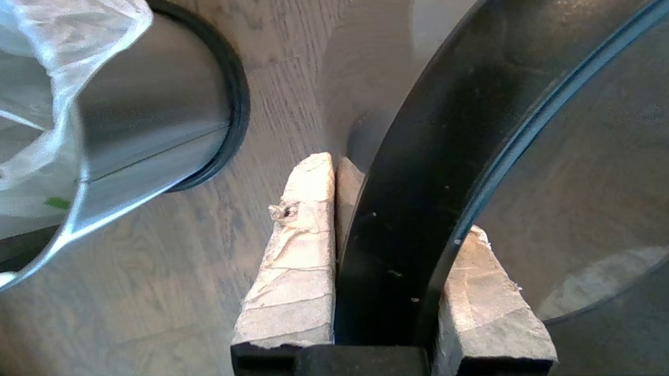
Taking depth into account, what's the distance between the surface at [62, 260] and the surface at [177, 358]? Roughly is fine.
Around 0.22 m.
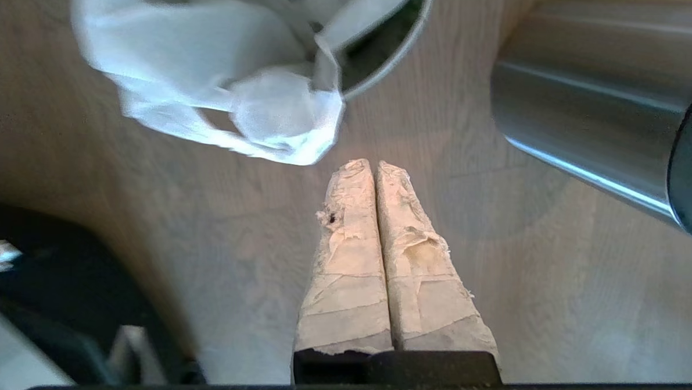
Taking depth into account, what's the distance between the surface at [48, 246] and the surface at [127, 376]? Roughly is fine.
Around 0.20 m.
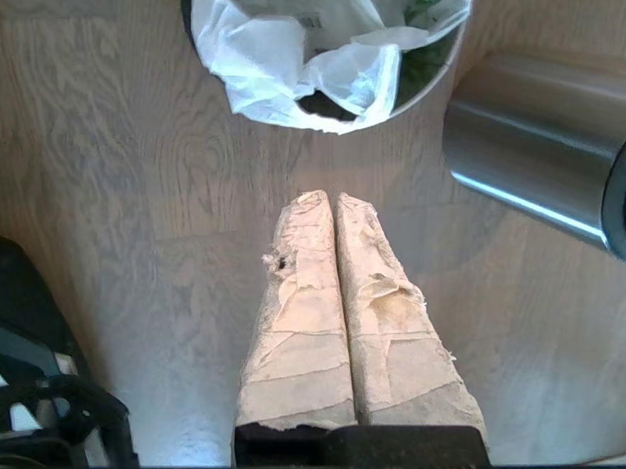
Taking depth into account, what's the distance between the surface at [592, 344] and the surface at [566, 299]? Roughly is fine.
Around 0.17 m.
